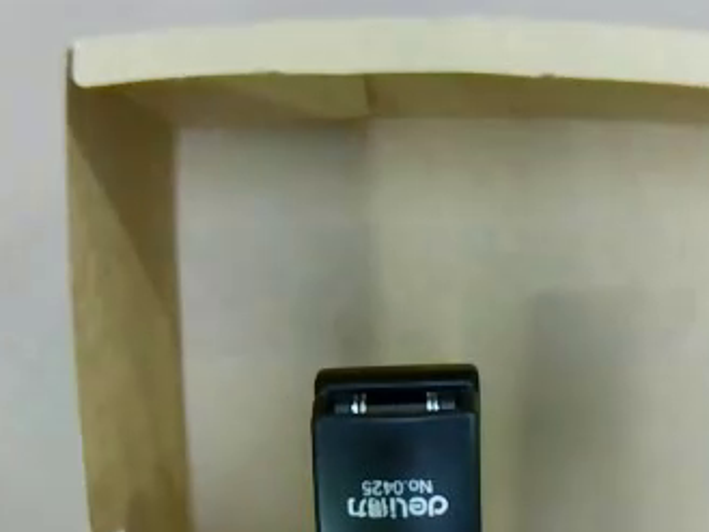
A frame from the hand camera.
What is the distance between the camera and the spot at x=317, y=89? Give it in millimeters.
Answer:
That's 183 mm.
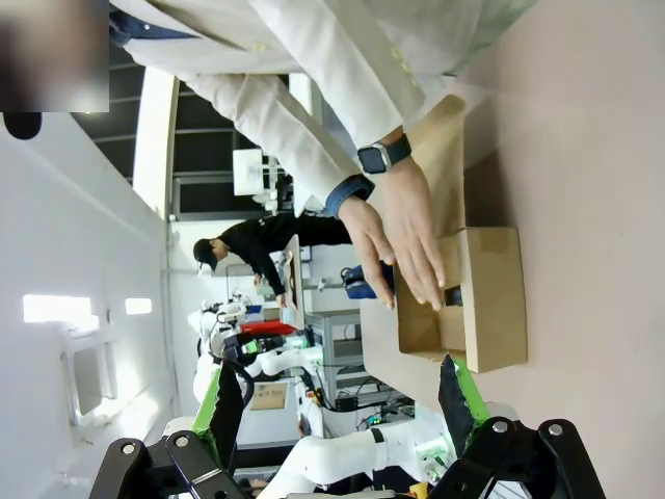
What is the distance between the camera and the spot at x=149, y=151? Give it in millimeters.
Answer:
That's 5597 mm.
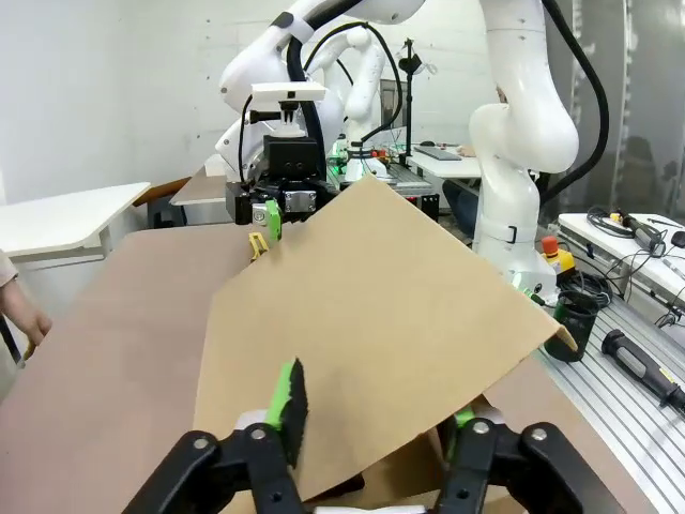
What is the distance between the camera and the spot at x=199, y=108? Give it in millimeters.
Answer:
That's 2708 mm.
